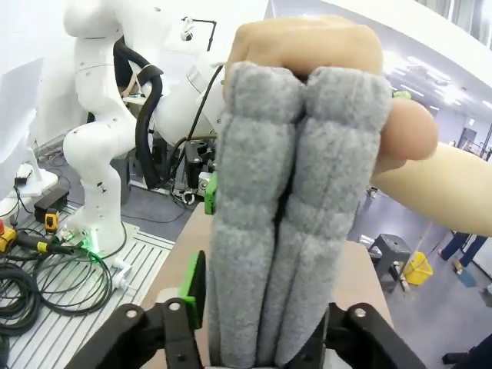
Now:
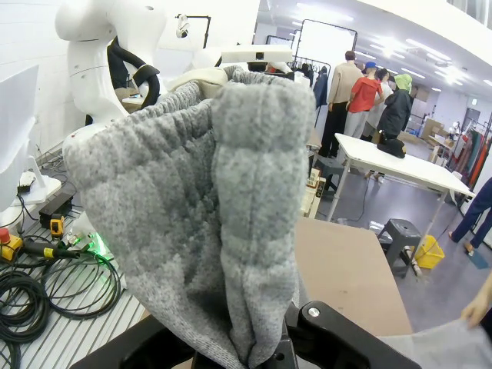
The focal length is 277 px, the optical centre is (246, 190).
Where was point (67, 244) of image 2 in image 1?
[61, 240]
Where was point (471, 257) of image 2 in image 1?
[459, 276]
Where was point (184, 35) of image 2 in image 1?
[188, 38]
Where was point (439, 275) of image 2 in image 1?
[427, 291]
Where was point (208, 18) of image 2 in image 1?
[214, 22]
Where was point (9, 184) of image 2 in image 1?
[8, 174]
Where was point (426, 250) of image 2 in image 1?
[415, 267]
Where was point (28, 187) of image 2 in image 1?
[25, 179]
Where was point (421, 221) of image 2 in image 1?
[411, 237]
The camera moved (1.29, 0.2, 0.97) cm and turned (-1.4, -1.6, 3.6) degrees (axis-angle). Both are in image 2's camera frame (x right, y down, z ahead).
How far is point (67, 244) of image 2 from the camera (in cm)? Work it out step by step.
Match in image 1: (61, 240)
Lens distortion: too large to triangulate
Depth ≈ 69.6 cm
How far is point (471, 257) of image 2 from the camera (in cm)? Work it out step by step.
Match in image 1: (459, 276)
Lens distortion: too large to triangulate
Depth ≈ 245.6 cm
